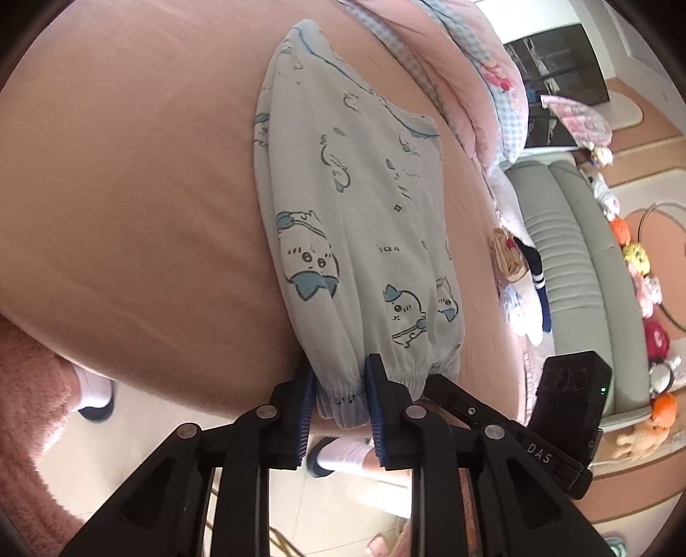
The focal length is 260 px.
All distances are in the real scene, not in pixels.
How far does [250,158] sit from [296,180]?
1.13 inches

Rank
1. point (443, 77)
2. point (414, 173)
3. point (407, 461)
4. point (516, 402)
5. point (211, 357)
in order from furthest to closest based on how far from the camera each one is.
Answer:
point (443, 77) → point (516, 402) → point (414, 173) → point (211, 357) → point (407, 461)

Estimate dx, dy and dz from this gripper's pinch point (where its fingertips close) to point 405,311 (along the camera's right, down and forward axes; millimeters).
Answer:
(41, -25, 30)

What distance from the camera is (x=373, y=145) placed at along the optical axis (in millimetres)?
202

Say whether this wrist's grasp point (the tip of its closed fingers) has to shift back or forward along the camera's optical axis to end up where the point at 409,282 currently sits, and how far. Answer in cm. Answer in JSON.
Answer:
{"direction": "forward", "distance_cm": 3.9}

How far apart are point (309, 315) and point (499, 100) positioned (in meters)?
0.96

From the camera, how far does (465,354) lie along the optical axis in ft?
0.88

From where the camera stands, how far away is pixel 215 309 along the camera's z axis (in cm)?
9.7

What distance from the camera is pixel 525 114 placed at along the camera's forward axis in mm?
591

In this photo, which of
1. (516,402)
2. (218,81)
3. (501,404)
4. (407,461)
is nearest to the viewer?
(407,461)

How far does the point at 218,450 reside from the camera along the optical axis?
0.06 meters

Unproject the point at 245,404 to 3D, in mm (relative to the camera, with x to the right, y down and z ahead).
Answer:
(-38, 45, 99)

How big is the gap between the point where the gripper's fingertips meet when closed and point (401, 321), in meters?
0.05

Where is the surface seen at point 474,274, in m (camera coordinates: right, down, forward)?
(0.207, -0.032, 0.368)

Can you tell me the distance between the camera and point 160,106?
0.288 ft

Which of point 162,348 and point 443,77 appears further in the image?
point 443,77

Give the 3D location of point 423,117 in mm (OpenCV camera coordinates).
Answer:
(124, -260, 312)

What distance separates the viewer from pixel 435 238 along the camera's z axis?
23.1cm

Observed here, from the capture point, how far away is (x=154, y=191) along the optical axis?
0.09 meters

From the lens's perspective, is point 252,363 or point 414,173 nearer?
point 252,363

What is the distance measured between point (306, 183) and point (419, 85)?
0.83 meters

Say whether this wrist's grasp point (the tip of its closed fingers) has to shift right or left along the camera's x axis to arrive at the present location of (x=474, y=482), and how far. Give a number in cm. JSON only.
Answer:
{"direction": "right", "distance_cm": 4.0}

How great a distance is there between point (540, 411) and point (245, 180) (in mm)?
274

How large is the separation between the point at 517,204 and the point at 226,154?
4.761ft

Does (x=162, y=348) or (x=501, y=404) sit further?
(x=501, y=404)

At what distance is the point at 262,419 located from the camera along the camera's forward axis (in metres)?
0.07

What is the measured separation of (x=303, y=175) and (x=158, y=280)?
3.56 inches
